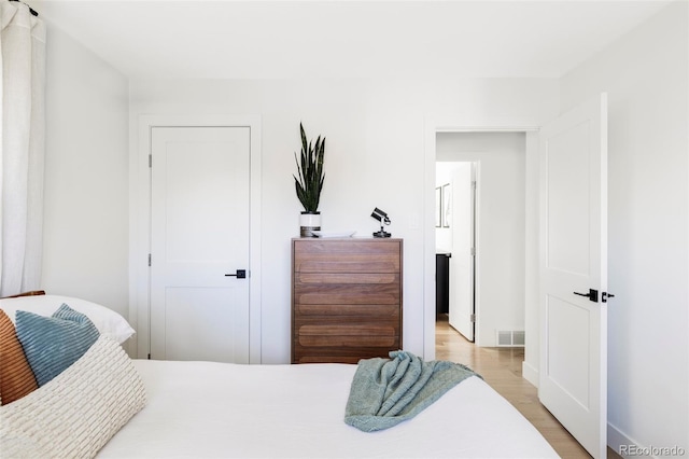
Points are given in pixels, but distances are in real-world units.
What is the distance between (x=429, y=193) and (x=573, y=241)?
971 millimetres

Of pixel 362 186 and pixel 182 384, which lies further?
pixel 362 186

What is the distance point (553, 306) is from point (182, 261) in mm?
2692

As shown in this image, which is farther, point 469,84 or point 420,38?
point 469,84

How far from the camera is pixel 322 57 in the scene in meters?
2.35

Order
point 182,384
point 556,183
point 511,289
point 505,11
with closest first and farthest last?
point 182,384 < point 505,11 < point 556,183 < point 511,289

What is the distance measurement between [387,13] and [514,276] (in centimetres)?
293

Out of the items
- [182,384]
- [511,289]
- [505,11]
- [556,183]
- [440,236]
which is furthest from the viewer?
[440,236]

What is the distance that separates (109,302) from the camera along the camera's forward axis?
2451mm

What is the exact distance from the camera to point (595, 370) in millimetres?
1970

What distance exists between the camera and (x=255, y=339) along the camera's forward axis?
2.69 m

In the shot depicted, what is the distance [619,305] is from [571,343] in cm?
36

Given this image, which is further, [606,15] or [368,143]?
[368,143]

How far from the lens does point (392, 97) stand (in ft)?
8.75

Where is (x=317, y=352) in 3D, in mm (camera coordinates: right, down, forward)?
(-178, 800, 2293)

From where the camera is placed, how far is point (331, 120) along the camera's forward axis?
8.79ft

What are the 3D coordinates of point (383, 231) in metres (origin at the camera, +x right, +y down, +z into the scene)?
(0.28, 0.01, 2.54)

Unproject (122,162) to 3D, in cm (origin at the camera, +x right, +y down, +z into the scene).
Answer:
(-164, -50, 261)

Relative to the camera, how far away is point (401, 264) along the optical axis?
91.1 inches

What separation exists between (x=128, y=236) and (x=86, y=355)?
6.00ft

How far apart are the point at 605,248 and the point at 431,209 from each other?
1.10m

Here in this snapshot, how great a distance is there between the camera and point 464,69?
2510 millimetres

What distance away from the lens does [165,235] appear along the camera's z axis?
8.86 ft
